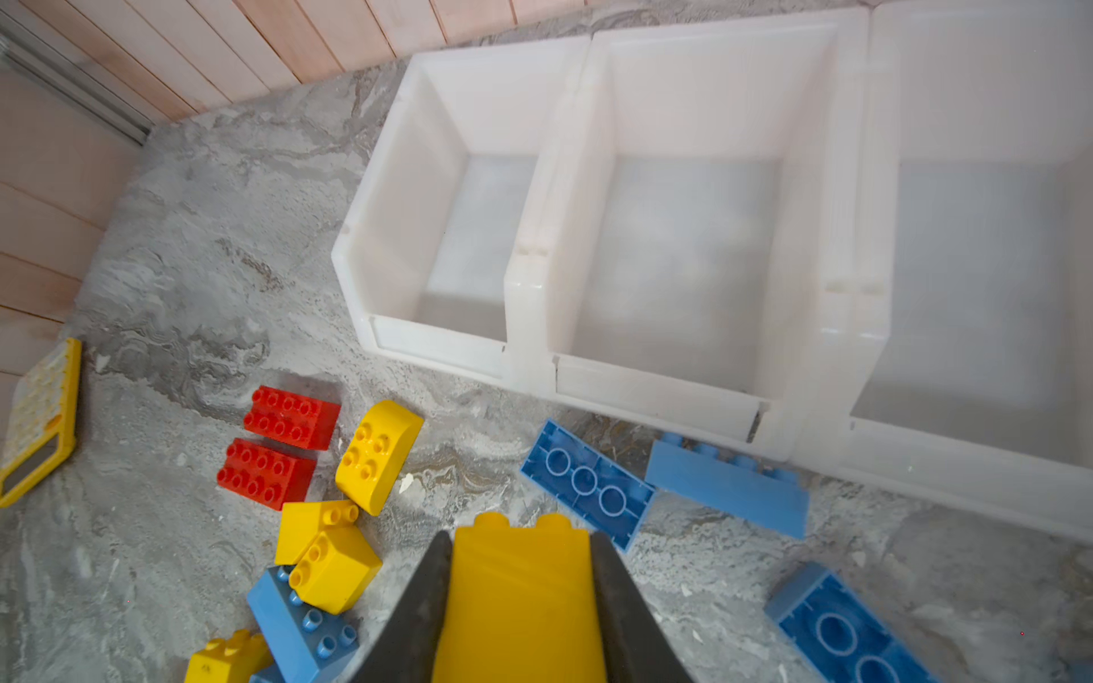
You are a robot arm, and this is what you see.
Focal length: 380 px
[INFO] depth reading for the blue brick at [757, 494]: 16 centimeters
[INFO] the yellow lego at [377, 451] aperture needed: 4 centimeters
[INFO] camera proximity the blue lego at [590, 485] vs the yellow lego at [377, 451]: The blue lego
[INFO] d(the yellow lego at [377, 451], the blue brick at [757, 494]): 20 centimeters
